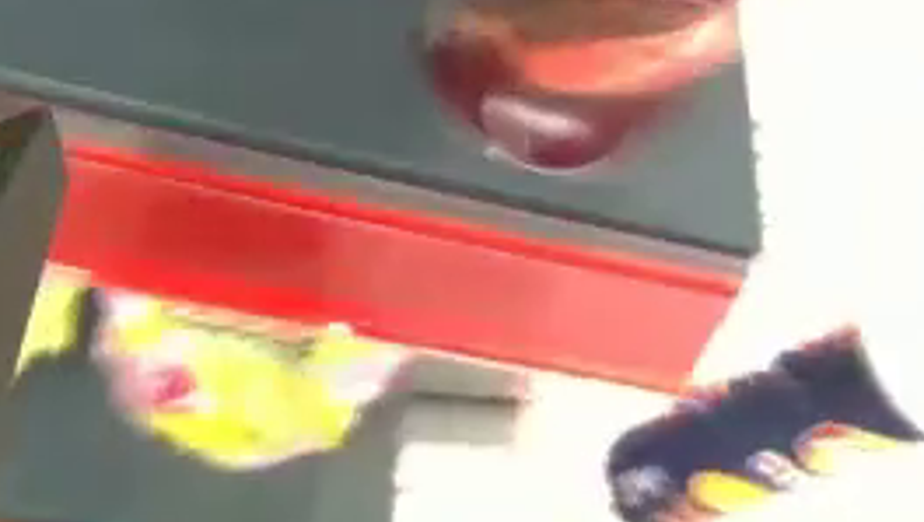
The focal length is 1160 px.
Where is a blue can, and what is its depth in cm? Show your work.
Location: (757, 432)
Opposite edges: (734, 383), (776, 491)
Size in pixels = √((776 − 734)² + (491 − 383)²) = 116 px
Actual size ≈ 5.0 cm
Distance from the camera = focal length × actual size ÷ size in pixels = 1160 × 5.0 ÷ 116 = 50.0 cm
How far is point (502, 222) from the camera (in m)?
0.274
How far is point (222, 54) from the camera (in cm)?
27.5
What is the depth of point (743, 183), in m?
0.294
